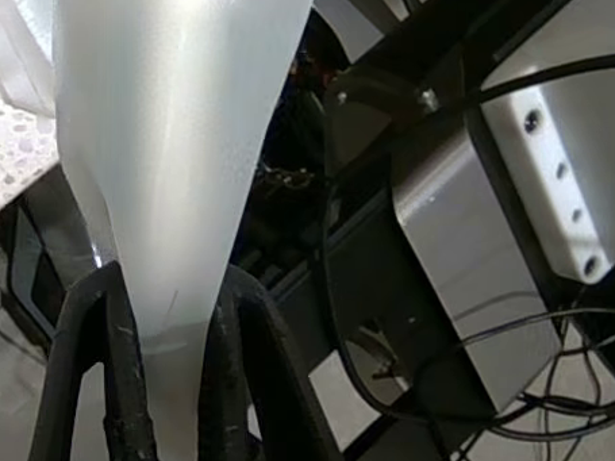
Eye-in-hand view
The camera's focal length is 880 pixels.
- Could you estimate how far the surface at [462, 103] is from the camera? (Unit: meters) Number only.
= 0.429
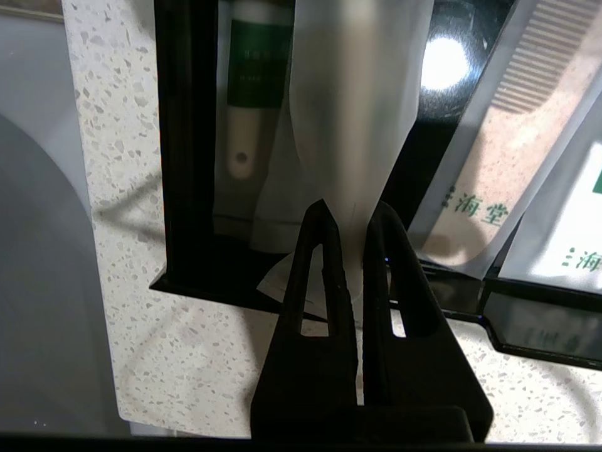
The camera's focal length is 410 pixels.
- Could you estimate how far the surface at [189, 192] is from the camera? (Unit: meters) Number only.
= 0.153
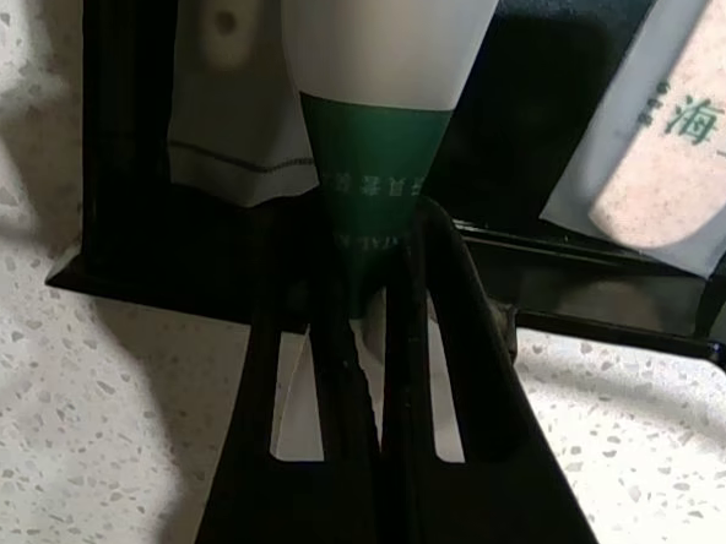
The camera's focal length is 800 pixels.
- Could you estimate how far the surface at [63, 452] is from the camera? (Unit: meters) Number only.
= 0.237
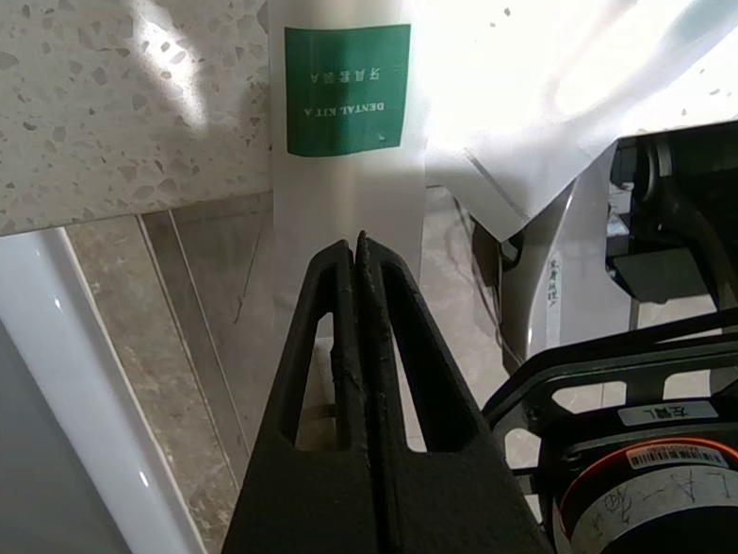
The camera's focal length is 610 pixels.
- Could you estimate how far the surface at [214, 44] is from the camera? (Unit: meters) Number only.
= 0.142
